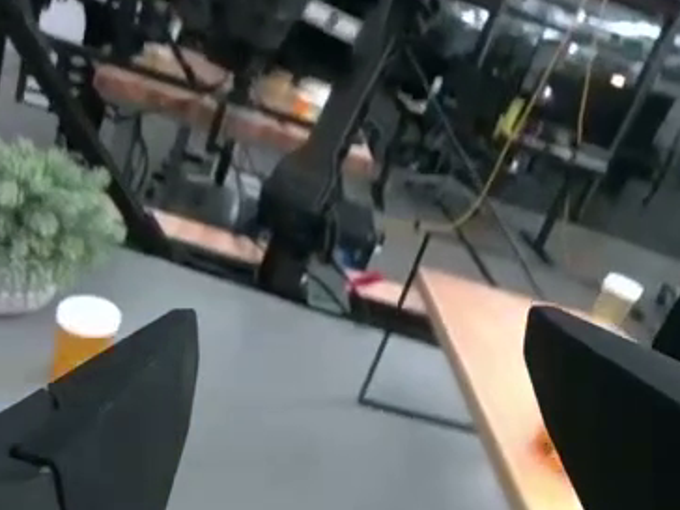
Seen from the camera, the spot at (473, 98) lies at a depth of 154.6 inches.
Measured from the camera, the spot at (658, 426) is 3.1 inches away.
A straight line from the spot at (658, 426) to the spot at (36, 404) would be 3.0 inches long.
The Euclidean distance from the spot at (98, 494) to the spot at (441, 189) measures 177.0 inches.
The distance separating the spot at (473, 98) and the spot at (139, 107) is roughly 110.2 inches.
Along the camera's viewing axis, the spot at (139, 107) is 62.4 inches out.
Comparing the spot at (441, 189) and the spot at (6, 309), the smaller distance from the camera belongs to the spot at (6, 309).
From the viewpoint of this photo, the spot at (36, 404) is 2.7 inches away.
